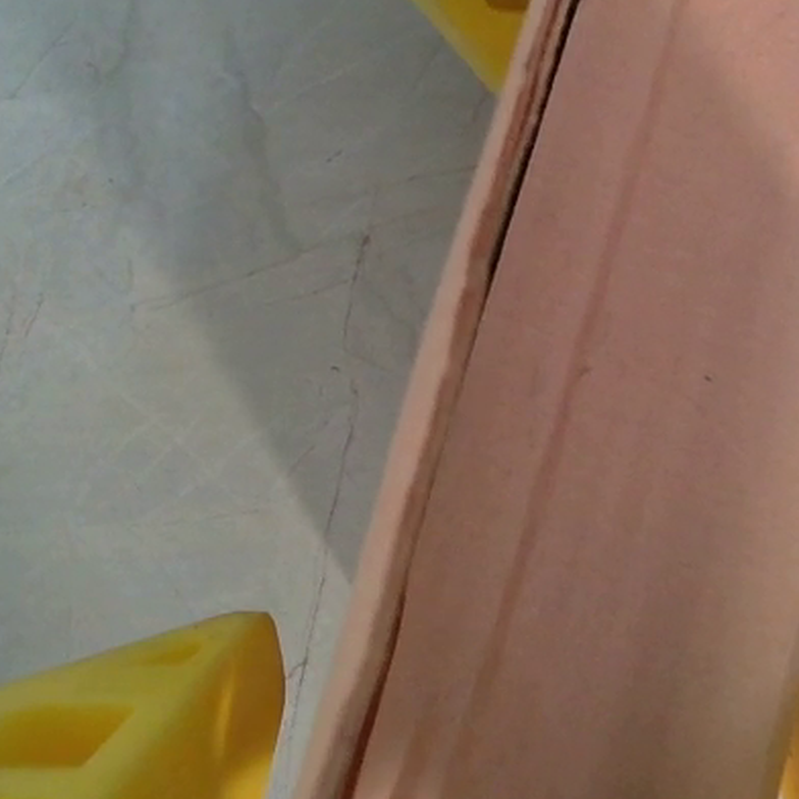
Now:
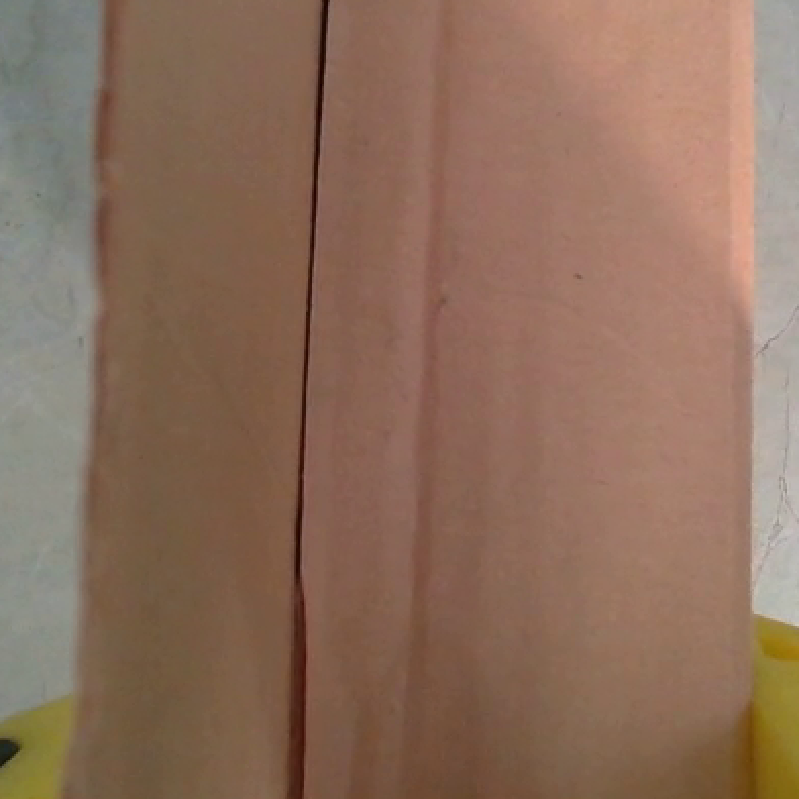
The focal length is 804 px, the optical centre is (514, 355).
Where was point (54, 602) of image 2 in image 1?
[87, 535]
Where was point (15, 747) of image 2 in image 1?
on the gripper
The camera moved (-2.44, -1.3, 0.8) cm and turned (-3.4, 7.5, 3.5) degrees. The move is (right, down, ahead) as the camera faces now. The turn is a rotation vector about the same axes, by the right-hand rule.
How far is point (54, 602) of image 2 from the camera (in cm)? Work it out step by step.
Same point in image 1: (87, 535)
Lens distortion: small
Corrected for the turn = (87, 535) rotated by (3.4, -7.5, -3.5) degrees = (-40, 529)
Disparity in x = -40 - 54 = -94 px
Pixels from centre = -40 - 514 = -554 px
Depth = (focal length · move right - pixels from centre · move ahead) / disparity = (804 · (-2.44) - (-554) · 0.8) / (-94) = (-1961.76 - (-443.2)) / (-94) = -1518.56 / (-94) = 16.2 cm
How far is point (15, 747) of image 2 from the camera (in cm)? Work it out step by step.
Same point in image 1: it moves with the camera, so can't triangulate
Depth ≈ 6.3 cm
